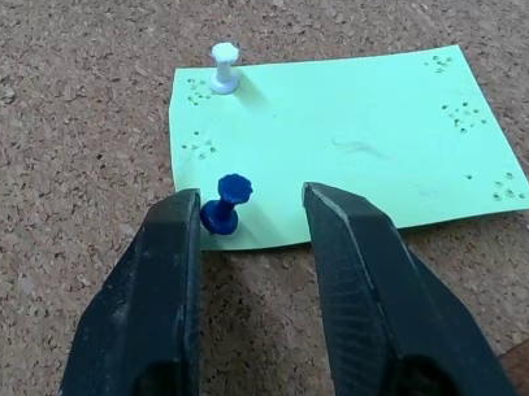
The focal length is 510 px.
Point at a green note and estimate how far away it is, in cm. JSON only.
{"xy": [399, 130], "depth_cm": 12.3}
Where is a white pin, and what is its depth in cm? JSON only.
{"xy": [226, 52], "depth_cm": 12.2}
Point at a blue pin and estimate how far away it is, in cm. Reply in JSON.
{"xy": [217, 214], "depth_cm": 10.8}
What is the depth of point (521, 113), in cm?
12.5
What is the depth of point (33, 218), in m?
0.116
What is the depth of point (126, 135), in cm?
12.6
